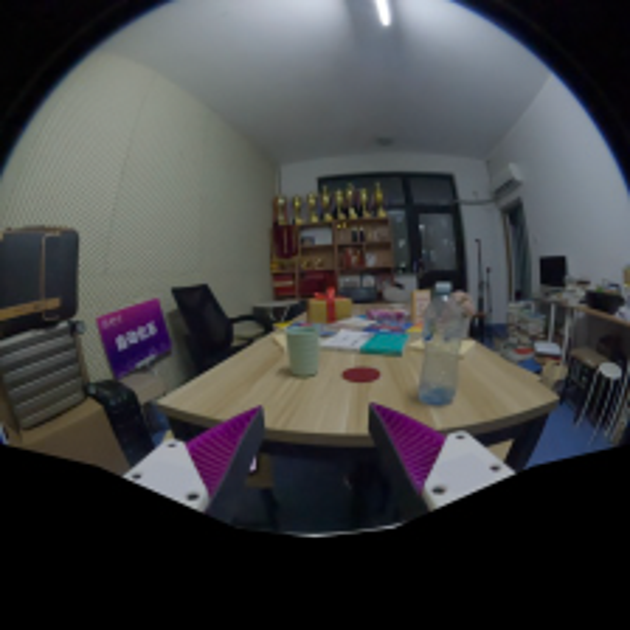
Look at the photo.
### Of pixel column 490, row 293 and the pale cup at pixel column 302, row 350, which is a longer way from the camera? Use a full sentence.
Seen from the camera, of pixel column 490, row 293 and the pale cup at pixel column 302, row 350 the further one is pixel column 490, row 293.

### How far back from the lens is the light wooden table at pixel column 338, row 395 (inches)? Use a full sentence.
The light wooden table at pixel column 338, row 395 has a depth from the camera of 19.2in.

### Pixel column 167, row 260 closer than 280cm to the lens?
yep

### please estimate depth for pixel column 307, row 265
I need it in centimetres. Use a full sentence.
Looking through the camera, pixel column 307, row 265 is about 380.2cm away.

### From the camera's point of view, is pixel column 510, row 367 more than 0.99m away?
nope

